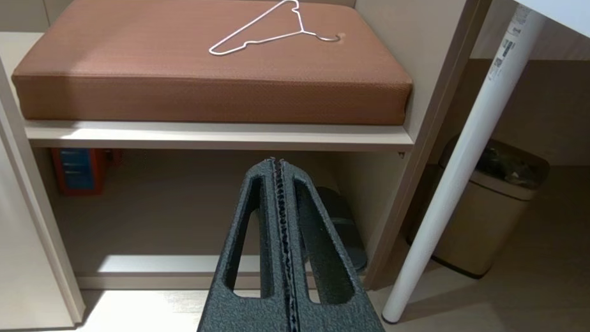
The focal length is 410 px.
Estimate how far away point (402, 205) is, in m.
0.803
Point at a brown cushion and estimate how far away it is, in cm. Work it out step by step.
Location: (209, 60)
Edge pixels: (24, 57), (398, 63)
Size in pixels = √((398 - 24)² + (63 - 57)²) = 374 px
Actual size ≈ 66.8 cm
Depth = focal length · actual size / size in pixels = 410 · 66.8 / 374 = 73.2 cm
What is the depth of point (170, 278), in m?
0.943
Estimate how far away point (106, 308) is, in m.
0.921
